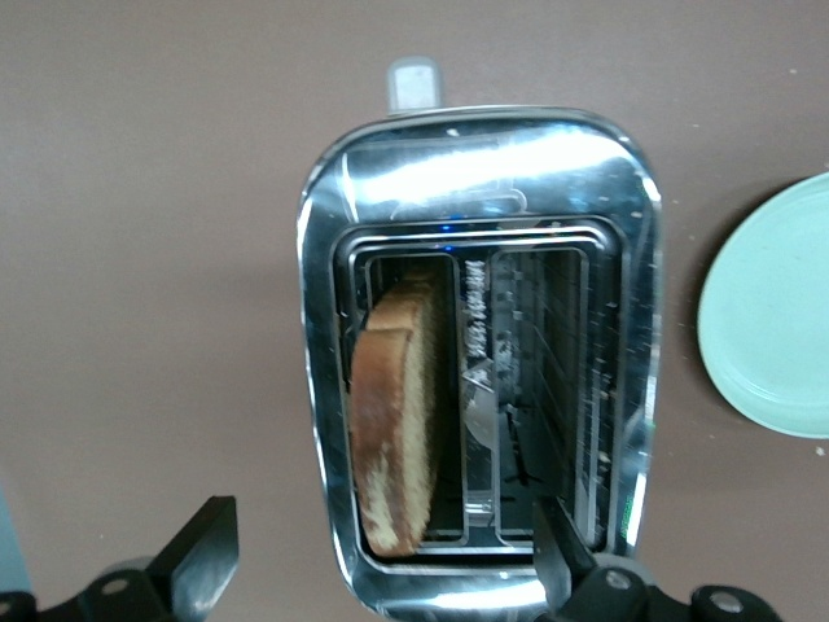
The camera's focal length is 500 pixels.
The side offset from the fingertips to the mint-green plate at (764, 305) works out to 0.269 m right.
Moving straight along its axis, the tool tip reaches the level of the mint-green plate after 0.214 m.
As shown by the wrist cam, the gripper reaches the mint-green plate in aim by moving up.
